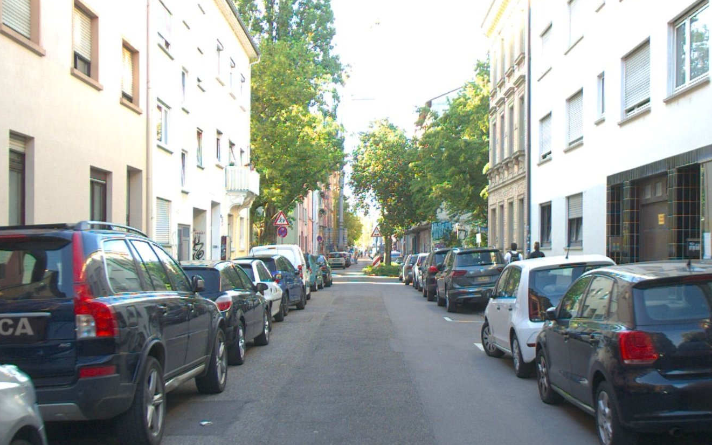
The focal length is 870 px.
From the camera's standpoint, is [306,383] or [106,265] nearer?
[106,265]

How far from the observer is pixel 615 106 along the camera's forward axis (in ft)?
67.4

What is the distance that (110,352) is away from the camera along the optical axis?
20.5ft

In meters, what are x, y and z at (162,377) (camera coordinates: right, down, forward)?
(-1.59, 1.21, 7.17)

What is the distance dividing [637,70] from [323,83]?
4074cm

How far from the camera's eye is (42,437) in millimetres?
4723

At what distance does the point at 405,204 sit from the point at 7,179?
4566 centimetres

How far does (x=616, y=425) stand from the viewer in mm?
6854

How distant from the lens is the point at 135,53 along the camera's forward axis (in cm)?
2328

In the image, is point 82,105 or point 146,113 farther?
point 146,113

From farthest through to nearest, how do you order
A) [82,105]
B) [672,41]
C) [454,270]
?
[454,270] > [82,105] > [672,41]

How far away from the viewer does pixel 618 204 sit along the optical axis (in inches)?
817

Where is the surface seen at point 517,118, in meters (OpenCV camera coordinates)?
(6.30, -3.86, 34.01)

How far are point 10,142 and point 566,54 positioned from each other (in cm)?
1650

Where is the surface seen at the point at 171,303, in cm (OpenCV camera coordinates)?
(-162, 68, 768)

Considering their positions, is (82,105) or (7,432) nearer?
(7,432)

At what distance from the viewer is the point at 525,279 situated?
11224 millimetres

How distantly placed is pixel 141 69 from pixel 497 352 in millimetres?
13840

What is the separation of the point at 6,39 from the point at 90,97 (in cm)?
435

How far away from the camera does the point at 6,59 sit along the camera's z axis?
586 inches

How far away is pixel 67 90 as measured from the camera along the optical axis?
17.7 m

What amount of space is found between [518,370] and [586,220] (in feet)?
40.7

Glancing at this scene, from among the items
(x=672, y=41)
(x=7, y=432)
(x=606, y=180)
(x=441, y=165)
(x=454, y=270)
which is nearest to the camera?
(x=7, y=432)
